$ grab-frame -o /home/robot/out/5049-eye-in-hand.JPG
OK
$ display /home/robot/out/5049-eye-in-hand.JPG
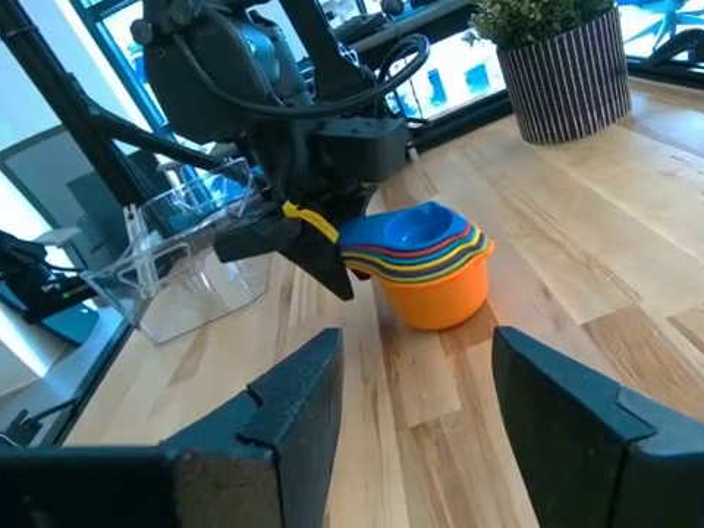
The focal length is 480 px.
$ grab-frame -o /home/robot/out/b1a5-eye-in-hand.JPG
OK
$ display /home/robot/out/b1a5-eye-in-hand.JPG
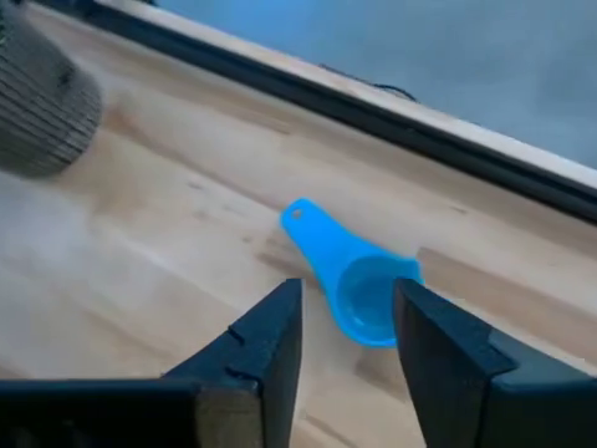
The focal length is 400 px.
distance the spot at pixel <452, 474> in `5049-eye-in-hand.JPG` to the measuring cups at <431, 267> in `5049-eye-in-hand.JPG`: 133 millimetres.
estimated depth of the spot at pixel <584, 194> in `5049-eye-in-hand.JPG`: 427 millimetres.
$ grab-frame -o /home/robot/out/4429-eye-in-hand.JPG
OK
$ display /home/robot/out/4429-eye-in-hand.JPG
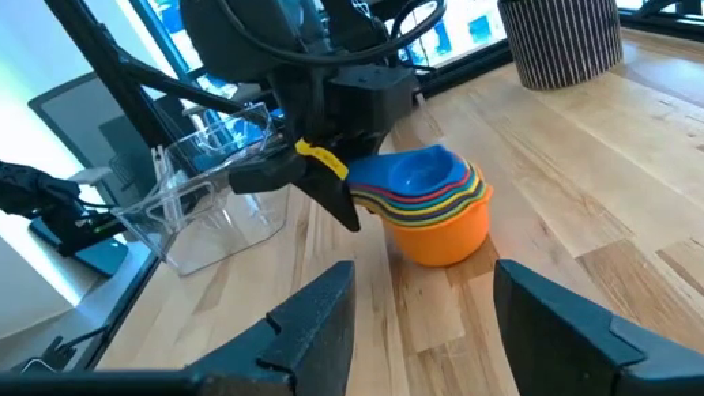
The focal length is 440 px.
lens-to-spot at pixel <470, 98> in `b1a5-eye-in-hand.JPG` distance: 1225 millimetres.
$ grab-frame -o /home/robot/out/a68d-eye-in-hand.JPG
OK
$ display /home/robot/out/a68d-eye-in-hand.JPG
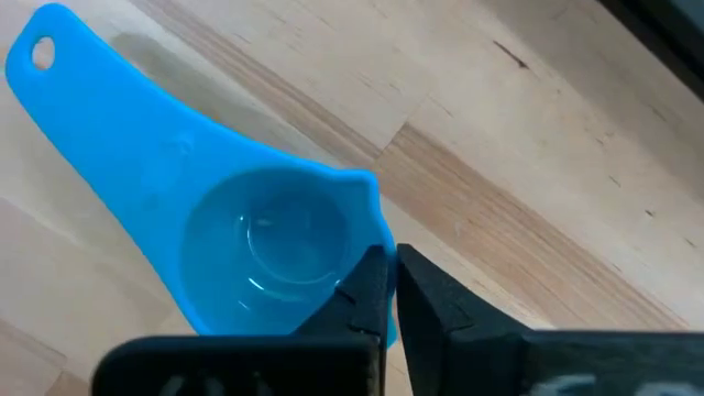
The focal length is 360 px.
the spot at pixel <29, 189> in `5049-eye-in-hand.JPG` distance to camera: 1962 millimetres.
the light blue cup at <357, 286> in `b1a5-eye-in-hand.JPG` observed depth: 301 millimetres.
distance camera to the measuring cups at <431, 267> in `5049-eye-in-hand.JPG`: 325 millimetres.
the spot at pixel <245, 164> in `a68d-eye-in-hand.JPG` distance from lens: 99 millimetres.
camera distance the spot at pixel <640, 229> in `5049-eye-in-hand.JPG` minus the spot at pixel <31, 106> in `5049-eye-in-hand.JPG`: -2551 millimetres.
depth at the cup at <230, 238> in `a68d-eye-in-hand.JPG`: 114 millimetres.
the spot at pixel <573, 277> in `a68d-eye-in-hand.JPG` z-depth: 143 millimetres.
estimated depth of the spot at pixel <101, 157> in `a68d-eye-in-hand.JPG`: 96 millimetres.
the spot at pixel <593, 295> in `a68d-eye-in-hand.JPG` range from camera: 145 millimetres.
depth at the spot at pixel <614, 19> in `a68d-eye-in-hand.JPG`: 121 millimetres.
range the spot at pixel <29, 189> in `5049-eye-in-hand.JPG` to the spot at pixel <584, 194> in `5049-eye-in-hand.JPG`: 2157 millimetres.
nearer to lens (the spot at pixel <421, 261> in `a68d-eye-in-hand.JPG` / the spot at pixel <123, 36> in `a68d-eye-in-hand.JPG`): The spot at pixel <421, 261> in `a68d-eye-in-hand.JPG`.
